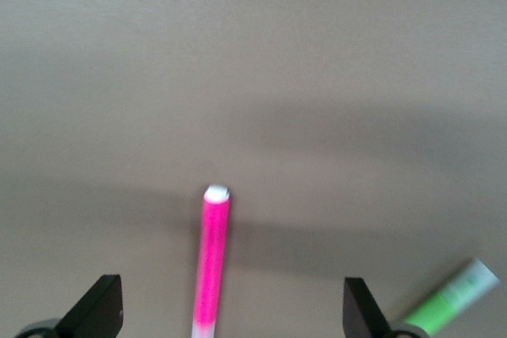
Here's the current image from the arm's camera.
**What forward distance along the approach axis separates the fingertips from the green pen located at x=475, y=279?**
7.8 cm from the fingertips.

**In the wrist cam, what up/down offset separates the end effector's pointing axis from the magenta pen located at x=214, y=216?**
The magenta pen located at x=214, y=216 is 0.9 cm up.

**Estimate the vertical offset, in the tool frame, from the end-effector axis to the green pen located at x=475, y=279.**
You'd move 3.6 cm down.

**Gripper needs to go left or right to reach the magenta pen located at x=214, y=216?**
Left, as far as I can tell.

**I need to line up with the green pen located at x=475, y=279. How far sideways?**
Something like 15.2 cm to the right.

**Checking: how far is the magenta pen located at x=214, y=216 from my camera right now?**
Looks like 23.7 cm.

